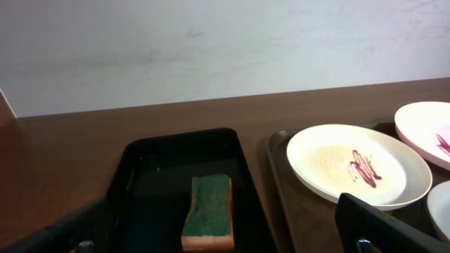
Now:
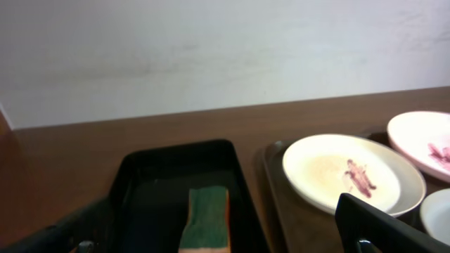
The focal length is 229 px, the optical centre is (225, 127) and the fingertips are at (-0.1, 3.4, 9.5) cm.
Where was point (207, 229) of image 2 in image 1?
[210, 217]
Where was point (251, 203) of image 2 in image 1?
[255, 192]
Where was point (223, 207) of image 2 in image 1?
[226, 195]
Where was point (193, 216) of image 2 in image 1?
[195, 204]
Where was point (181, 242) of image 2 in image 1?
[184, 229]
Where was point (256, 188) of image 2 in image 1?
[259, 177]
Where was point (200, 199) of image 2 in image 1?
[203, 188]
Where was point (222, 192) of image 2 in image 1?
[225, 180]
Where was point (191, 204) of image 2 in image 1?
[194, 192]
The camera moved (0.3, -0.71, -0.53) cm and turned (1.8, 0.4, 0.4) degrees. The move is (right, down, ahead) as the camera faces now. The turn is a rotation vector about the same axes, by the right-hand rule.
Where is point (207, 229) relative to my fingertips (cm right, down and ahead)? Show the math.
In image 1: (210, 217)
Lens distortion: small
Without the rotation = (210, 217) rotated by (-1.8, -0.4, -0.4) degrees = (209, 226)
Shift in y = 226 - 229 = -3 px, too small to triangulate
Depth by eye ≈ 26.0 cm
Right of the camera = (x - centre x) · depth / focal length = (207 - 225) · 26.0 / 229 = -2.0 cm
Down from the camera = (y - centre y) · depth / focal length = (229 - 127) · 26.0 / 229 = 11.6 cm
Offset = (right, down, depth) - fingertips = (-2.0, 11.6, 26.0) - (-0.1, 3.4, 9.5) = (-1.9, 8.2, 16.5) cm
Between the fingers? no
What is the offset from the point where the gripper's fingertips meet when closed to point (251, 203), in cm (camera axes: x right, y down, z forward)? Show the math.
In image 1: (255, 192)
Lens distortion: small
Without the rotation = (255, 192) rotated by (-1.8, -0.4, -0.4) degrees = (254, 200)
Shift in x = 254 - 251 = 3 px, too small to triangulate
Depth by eye ≈ 29.4 cm
Right of the camera = (x - centre x) · depth / focal length = (251 - 225) · 29.4 / 229 = 3.3 cm
Down from the camera = (y - centre y) · depth / focal length = (203 - 127) · 29.4 / 229 = 9.8 cm
Offset = (right, down, depth) - fingertips = (3.3, 9.8, 29.4) - (-0.1, 3.4, 9.5) = (3.4, 6.4, 19.9) cm
Between the fingers? no
